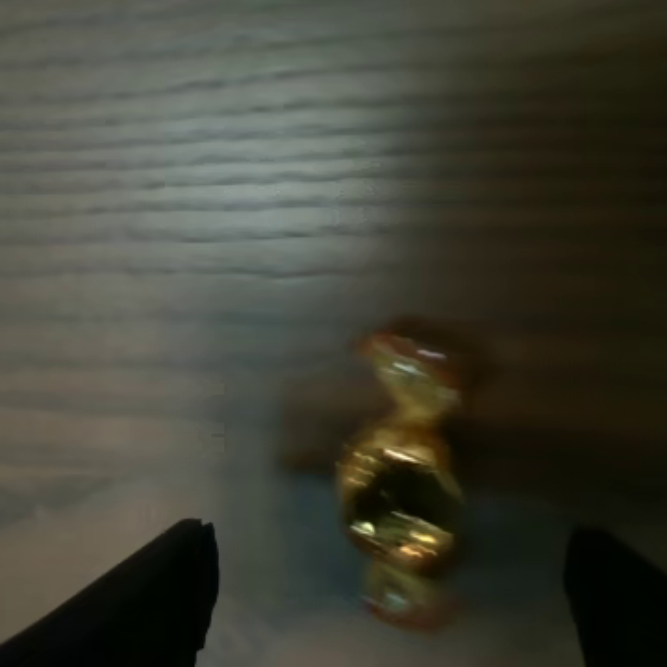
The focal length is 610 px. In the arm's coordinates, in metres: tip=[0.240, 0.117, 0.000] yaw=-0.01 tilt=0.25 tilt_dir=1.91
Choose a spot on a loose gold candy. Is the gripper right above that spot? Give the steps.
Loose gold candy: pixel (401, 486)
Spot straight below the gripper: (404, 506)
Gap right in the image: about -0.001 m
Gap up in the image: about 0.003 m
Image right, in the arm's axes = (cos(yaw), sin(yaw)) = (cos(-0.01), sin(-0.01)) = (1.000, -0.010)
Image up, in the arm's axes = (-sin(yaw), cos(yaw)) = (0.010, 1.000)
Move = gap right * image right + gap up * image up = -0.001 * (1.000, -0.010) + 0.003 * (0.010, 1.000) = (-0.001, 0.003) m
Target = tip + move = (0.240, 0.117) + (-0.001, 0.003) = (0.239, 0.120) m
Length of the move = sqrt((-0.001)^2 + 0.003^2) = 0.003 m
Lined up (within 0.02 m)? 0.003 < 0.02, so yes
